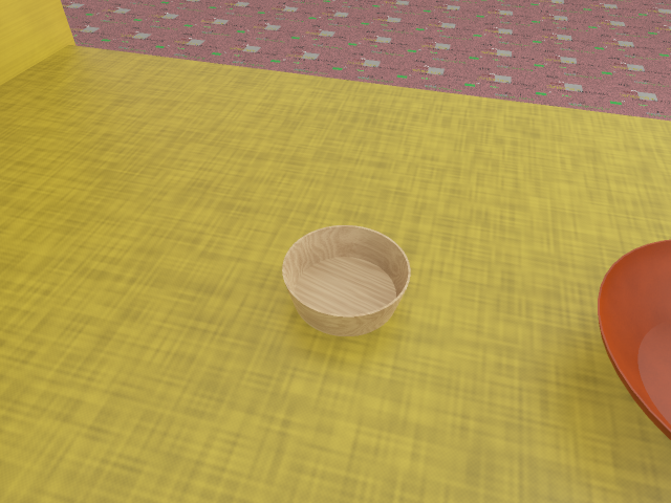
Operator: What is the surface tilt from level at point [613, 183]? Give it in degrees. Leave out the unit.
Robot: 0
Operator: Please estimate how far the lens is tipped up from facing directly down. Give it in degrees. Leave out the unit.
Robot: 46
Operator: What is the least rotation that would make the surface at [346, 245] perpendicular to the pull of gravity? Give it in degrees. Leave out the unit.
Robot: 77
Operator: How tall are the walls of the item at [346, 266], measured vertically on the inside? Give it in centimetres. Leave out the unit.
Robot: 2.4
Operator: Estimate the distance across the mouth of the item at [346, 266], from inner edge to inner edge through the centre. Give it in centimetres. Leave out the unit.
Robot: 7.9
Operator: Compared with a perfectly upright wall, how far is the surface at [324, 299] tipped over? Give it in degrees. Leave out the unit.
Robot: 90
